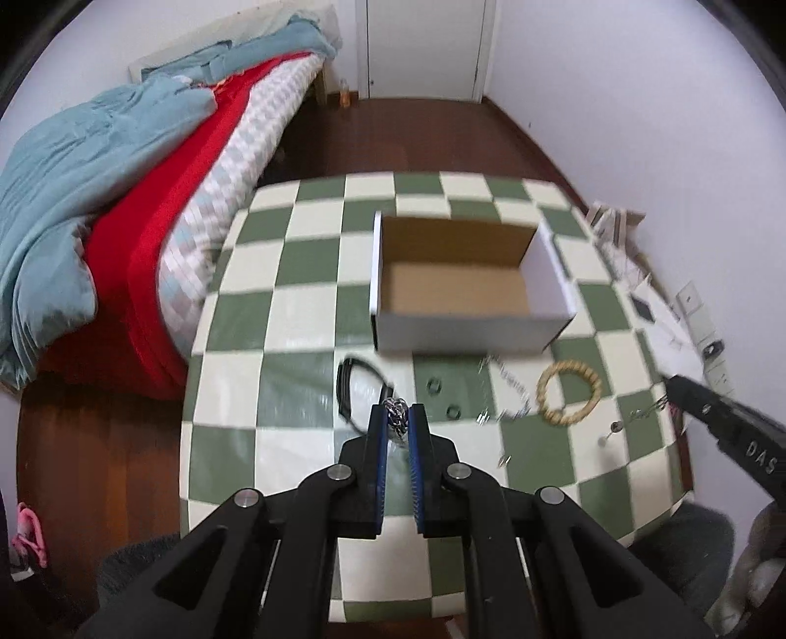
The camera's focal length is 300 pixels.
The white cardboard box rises 7 cm from the table.
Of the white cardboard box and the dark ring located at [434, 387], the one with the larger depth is the white cardboard box.
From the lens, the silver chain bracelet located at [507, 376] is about 28 cm away.
